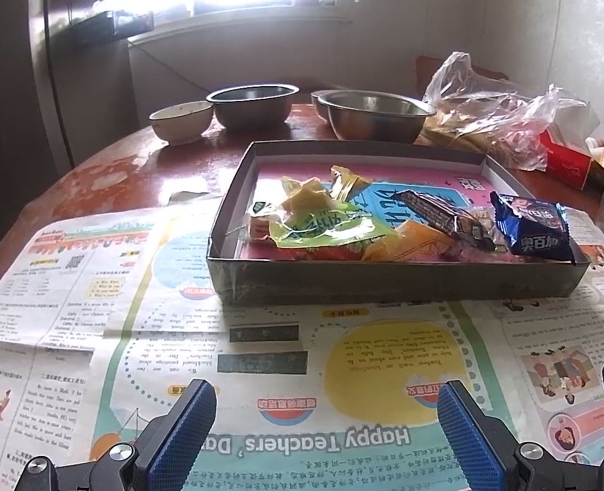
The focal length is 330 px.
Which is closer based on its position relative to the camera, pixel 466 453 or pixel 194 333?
pixel 466 453

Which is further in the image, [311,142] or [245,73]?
[245,73]

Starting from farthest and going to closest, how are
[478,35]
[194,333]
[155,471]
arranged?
[478,35]
[194,333]
[155,471]

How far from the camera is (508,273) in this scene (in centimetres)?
20.1

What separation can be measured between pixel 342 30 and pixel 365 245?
1325mm

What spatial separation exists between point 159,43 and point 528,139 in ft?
4.410

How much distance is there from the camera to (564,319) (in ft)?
0.649

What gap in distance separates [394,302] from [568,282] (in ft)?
0.526

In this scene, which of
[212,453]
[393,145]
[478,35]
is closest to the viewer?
[212,453]

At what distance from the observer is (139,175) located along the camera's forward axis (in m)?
0.431

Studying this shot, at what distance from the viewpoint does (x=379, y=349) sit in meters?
0.189

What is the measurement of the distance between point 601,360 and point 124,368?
1.137ft

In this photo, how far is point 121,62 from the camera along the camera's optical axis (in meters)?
1.010

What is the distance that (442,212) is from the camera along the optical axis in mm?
211

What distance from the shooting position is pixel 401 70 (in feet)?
4.163

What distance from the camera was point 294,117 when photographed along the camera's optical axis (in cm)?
63.2

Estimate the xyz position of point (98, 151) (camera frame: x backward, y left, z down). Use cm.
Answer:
(-92.7, 68.9, -34.3)

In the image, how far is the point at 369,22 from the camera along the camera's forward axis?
3.730ft

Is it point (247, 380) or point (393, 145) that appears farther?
point (393, 145)

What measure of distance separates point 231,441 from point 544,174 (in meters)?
0.607

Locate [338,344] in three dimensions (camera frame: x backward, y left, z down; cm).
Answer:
(-19.3, -2.2, 6.0)

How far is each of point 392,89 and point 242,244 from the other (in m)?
1.348

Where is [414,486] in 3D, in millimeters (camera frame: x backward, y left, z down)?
(-119, -53, 114)
